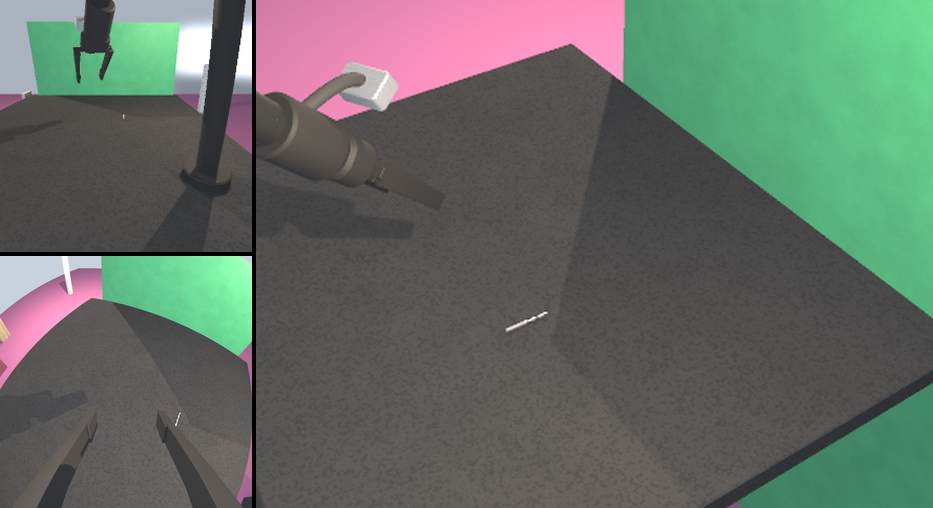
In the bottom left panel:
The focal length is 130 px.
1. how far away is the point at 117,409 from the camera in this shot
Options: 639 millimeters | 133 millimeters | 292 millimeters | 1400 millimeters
292 millimeters
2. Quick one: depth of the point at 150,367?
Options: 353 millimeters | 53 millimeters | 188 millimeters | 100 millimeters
353 millimeters
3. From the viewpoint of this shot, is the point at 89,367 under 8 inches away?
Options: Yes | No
No
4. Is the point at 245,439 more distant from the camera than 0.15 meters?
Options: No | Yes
Yes
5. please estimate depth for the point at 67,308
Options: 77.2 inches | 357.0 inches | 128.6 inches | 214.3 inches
77.2 inches
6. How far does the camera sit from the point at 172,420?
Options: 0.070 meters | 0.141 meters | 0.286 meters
0.286 meters
